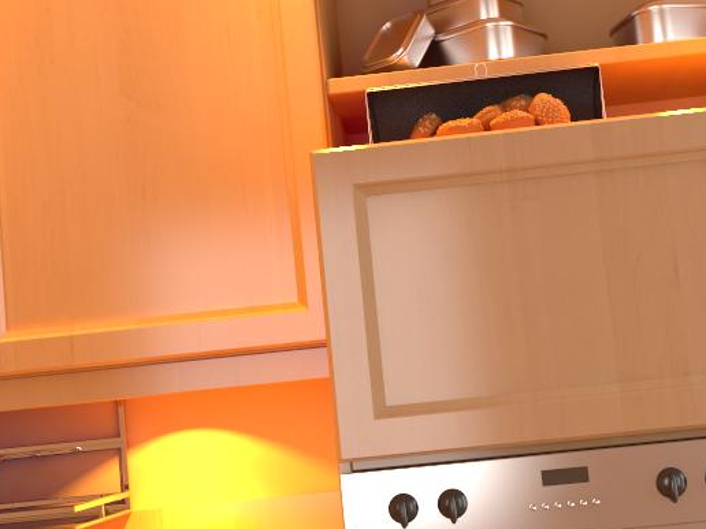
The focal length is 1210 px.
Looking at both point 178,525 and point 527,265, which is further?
point 178,525

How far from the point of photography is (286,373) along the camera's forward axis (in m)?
1.89

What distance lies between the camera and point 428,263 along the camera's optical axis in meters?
1.59

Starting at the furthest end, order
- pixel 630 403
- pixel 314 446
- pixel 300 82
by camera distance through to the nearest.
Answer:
pixel 314 446, pixel 300 82, pixel 630 403

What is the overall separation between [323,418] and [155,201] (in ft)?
1.71

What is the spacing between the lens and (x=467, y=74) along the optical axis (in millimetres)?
1903

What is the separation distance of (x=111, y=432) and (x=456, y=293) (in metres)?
0.89

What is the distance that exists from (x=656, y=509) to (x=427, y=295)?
40cm

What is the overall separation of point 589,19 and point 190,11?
731 millimetres

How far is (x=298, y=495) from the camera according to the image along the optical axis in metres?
2.16

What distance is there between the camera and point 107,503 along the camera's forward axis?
2199 mm

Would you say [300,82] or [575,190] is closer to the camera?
[575,190]

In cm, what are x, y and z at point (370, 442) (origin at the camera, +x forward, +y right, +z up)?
(156, 2, -23)

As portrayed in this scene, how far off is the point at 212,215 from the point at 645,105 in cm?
82

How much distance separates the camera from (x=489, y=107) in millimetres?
1756

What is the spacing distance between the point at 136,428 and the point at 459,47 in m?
0.89

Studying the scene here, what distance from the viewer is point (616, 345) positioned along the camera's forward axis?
1.55 metres

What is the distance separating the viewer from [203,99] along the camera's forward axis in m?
1.92

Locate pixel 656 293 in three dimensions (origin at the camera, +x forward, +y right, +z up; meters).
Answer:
(1.55, 0.39, -0.04)

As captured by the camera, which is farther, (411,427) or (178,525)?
(178,525)

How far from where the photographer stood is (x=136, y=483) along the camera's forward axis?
2198 millimetres

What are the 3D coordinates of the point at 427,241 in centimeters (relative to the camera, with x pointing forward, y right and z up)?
(159, 10, 3)

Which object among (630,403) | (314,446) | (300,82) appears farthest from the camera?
(314,446)
